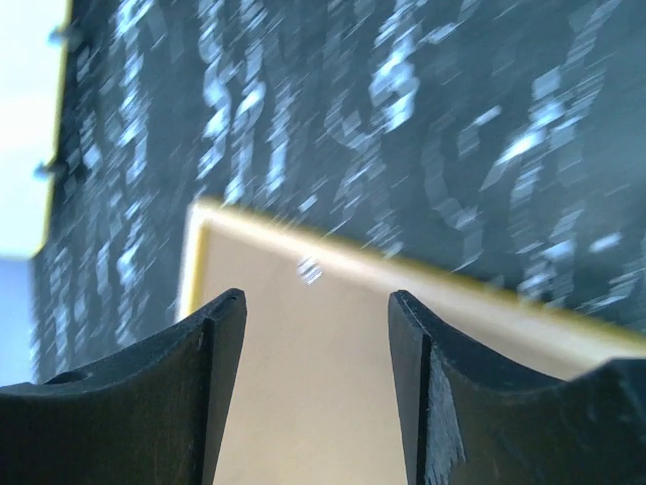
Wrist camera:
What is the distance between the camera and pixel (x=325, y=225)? About 12.3 inches from the camera.
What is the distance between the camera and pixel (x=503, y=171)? About 9.3 inches from the camera.
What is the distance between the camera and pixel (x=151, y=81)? About 17.0 inches from the camera.
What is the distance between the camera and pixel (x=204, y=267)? About 15.1 inches from the camera.
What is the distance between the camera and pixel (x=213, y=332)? About 4.3 inches from the camera.
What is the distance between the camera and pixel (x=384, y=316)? About 11.1 inches from the camera.
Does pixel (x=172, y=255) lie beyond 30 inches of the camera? Nope
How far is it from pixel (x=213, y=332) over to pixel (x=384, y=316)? Straight line: 7.3 inches.
